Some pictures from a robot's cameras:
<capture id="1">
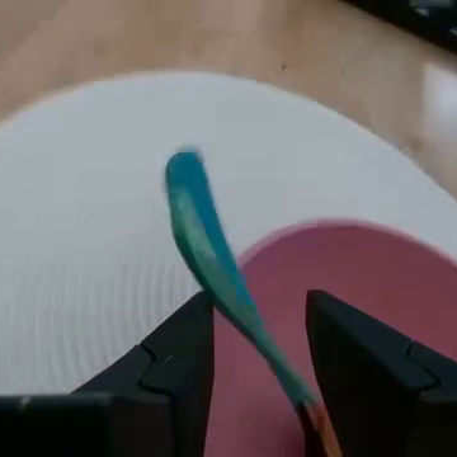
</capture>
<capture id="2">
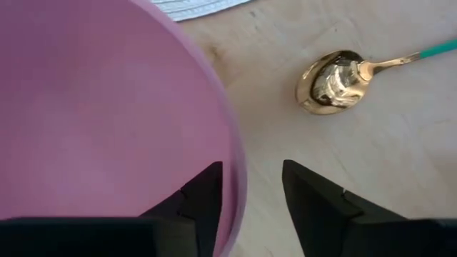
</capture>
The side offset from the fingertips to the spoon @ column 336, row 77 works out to five centimetres right.
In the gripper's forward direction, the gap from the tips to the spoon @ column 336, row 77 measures five centimetres.
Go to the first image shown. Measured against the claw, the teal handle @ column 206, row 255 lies left.
